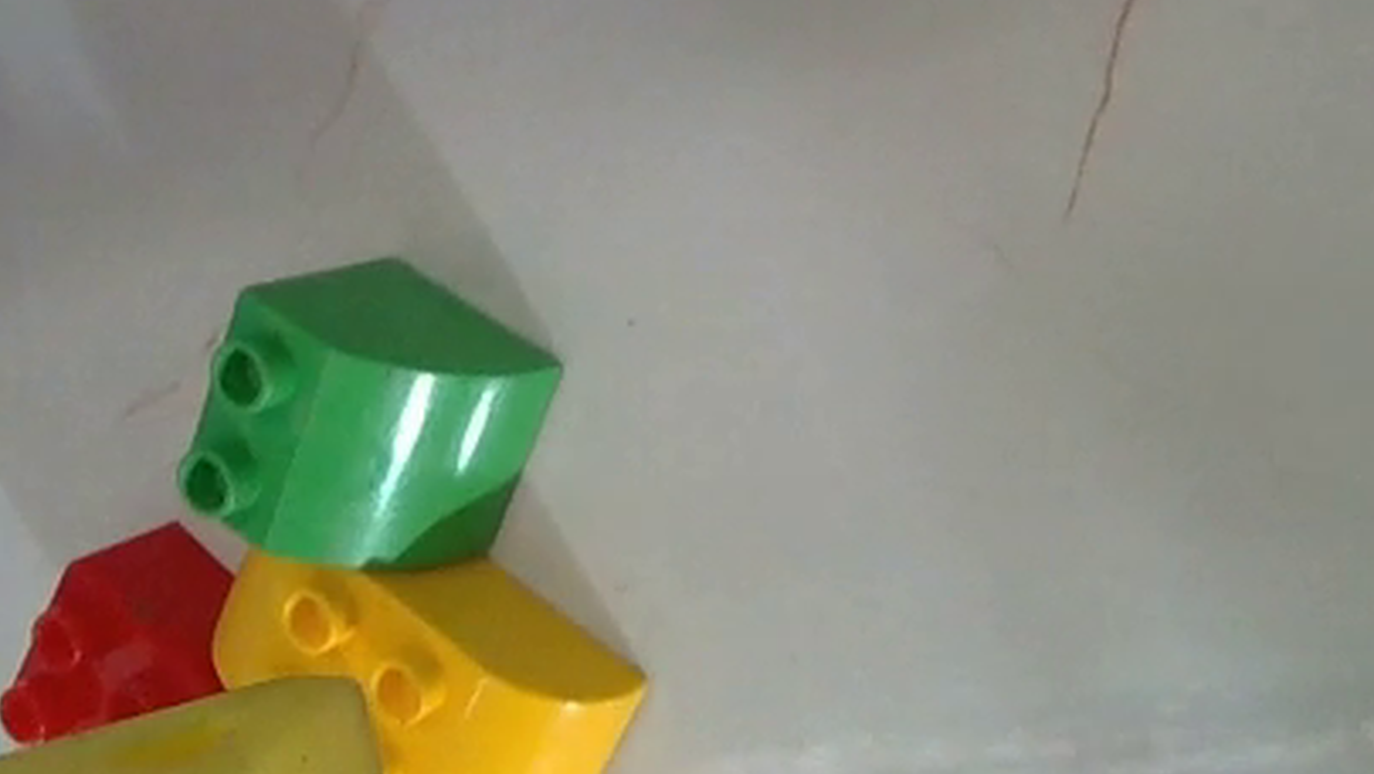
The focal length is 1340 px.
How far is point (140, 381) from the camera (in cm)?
21.3
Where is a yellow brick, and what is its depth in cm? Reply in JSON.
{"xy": [497, 704], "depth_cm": 17.6}
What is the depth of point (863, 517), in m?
0.173
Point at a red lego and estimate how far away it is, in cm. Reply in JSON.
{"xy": [127, 626], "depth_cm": 19.7}
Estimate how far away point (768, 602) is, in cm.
18.0
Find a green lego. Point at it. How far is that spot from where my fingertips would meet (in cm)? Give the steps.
Where the fingertips would meet: pixel (898, 748), depth: about 9.4 cm
Green lego: pixel (368, 422), depth: about 17.0 cm
Forward = object depth - fingertip depth = 17.0 - 9.4 = 7.6 cm
Right of the fingertips: about -6.7 cm
Down from the fingertips: about -1.4 cm
Straight-line distance = sqrt(forward^2 + right^2 + down^2) = sqrt(7.6^2 + (-6.7)^2 + (-1.4)^2) = 10.2 cm
